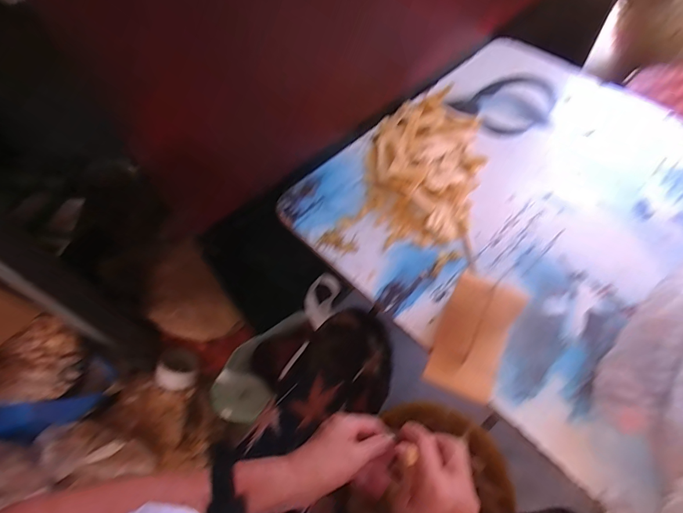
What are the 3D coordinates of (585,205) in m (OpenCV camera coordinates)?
(0.342, -0.072, 0.552)

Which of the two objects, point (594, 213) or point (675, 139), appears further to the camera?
point (675, 139)

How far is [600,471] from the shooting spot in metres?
0.39

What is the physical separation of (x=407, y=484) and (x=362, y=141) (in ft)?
1.56

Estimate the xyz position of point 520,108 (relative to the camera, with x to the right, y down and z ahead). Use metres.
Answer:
(0.299, -0.247, 0.655)

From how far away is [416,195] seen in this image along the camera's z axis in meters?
0.56

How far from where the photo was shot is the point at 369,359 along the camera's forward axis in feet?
1.76

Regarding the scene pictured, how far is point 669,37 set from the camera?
3.692ft

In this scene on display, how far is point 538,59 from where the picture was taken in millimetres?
709

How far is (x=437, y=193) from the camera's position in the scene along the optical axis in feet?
1.83

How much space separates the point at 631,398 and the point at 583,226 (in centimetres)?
23.2

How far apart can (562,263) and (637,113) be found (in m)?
0.33

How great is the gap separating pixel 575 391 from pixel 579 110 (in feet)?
1.52

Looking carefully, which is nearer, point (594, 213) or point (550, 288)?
point (550, 288)

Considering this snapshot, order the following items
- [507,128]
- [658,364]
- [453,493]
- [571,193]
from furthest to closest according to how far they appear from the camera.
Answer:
[507,128]
[571,193]
[658,364]
[453,493]

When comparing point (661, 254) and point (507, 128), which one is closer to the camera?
point (661, 254)

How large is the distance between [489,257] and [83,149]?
1.07 metres

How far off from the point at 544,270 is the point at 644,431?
0.20 metres

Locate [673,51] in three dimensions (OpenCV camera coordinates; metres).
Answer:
(0.964, -0.594, 1.139)

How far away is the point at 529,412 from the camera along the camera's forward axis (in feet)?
1.38

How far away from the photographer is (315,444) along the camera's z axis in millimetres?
402

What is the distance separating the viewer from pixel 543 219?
54.5 cm

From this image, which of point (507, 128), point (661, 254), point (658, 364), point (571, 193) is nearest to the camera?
point (658, 364)
